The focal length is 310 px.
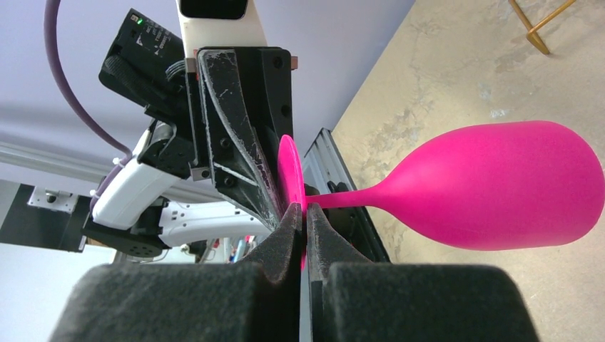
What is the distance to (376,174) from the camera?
21.86 inches

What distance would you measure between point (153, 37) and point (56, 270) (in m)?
2.833

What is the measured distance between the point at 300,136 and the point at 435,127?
384mm

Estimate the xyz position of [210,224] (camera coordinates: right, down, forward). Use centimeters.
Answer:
(-15.1, 7.4, 47.5)

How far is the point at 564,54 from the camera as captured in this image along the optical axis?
330 mm

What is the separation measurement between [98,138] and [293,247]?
74.6 cm

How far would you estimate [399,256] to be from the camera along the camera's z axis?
0.459 meters

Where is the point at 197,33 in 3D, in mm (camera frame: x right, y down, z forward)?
(-72, -92, 199)

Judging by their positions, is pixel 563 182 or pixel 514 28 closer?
pixel 563 182

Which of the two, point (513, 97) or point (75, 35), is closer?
point (513, 97)

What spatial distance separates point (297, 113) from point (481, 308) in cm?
72.4

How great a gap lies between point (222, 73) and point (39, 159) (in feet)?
2.308

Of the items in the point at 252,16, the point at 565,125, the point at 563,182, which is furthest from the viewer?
the point at 565,125

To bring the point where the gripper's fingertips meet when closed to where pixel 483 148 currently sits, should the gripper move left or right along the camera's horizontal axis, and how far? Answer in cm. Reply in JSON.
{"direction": "right", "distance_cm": 9.0}

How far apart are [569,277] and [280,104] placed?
30.0 centimetres

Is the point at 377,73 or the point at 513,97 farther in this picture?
the point at 377,73

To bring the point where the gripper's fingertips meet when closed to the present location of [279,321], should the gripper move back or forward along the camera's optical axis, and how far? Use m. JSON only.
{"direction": "back", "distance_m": 0.096}

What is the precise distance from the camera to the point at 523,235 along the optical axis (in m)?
0.155

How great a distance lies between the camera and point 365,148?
605mm

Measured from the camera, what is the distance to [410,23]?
58.1 centimetres

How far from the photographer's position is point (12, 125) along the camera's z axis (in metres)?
0.626

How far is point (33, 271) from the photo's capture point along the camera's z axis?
2232 mm

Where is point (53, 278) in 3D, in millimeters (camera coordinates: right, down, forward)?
(-1889, 765, 2272)

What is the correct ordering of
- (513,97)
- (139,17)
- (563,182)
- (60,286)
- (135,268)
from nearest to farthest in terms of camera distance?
(135,268), (563,182), (139,17), (513,97), (60,286)

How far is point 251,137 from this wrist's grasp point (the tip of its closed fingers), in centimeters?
6.6

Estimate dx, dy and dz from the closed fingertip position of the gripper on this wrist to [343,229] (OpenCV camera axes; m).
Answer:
(0.063, 0.077, 0.391)

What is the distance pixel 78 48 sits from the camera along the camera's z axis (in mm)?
552
